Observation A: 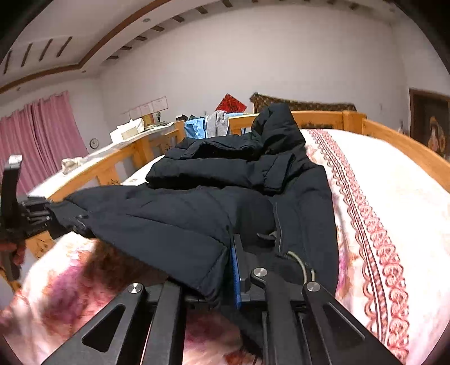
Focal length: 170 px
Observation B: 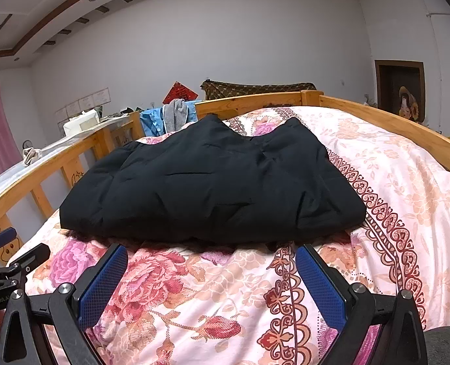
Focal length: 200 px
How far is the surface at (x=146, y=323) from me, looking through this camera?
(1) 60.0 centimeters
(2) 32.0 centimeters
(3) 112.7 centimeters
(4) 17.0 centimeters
4
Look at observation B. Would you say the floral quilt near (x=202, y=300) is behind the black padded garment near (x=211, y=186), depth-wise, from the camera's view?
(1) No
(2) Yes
1
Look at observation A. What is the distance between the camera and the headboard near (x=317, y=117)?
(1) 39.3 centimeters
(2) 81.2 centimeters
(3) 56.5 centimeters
3
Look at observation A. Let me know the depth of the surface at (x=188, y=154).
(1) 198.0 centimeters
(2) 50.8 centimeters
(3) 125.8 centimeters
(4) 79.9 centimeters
2
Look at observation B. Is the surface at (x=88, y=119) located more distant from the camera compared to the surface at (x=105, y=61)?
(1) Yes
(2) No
2
